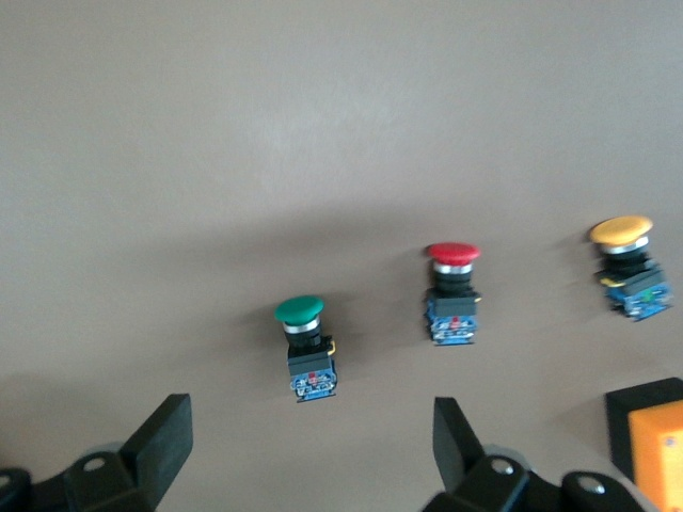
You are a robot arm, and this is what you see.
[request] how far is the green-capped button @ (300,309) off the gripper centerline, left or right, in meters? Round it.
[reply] 0.02 meters to the left.
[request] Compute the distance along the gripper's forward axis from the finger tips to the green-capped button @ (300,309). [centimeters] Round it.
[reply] 16 centimeters.
